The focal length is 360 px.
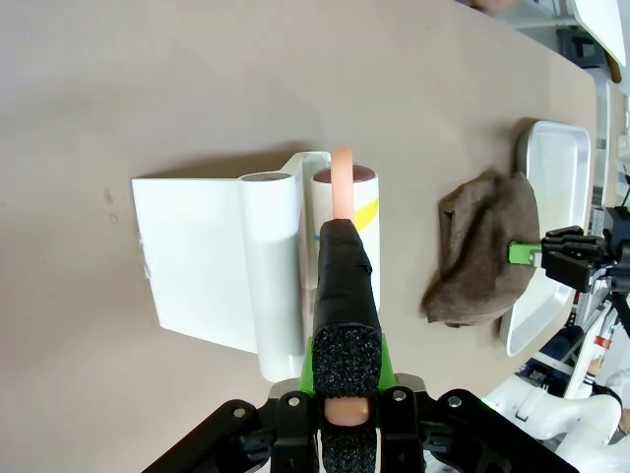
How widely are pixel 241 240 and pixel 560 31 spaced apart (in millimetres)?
3414

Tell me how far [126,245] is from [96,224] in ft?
0.079

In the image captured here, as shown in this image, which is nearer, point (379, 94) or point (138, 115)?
point (138, 115)

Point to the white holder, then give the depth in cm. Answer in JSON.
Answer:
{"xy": [218, 267], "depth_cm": 19.0}

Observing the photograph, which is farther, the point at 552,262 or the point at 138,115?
the point at 552,262

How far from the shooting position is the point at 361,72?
10.44 inches

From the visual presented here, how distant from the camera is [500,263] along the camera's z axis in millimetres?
366

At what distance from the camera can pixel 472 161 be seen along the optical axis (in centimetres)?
36.3

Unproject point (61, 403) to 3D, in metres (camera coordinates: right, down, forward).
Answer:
(-0.189, 0.121, 0.200)

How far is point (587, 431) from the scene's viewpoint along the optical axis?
543 mm

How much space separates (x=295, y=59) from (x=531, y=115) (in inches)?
14.47

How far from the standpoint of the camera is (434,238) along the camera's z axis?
356 mm

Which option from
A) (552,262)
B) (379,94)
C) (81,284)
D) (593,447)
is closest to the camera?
(81,284)

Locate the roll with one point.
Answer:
(359,211)

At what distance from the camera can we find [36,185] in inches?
6.61

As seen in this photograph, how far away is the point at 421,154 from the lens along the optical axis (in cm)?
32.0

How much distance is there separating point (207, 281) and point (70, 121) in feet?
0.425

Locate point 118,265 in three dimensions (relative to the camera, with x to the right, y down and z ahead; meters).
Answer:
(-0.127, 0.015, 0.208)

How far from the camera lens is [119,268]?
208 millimetres
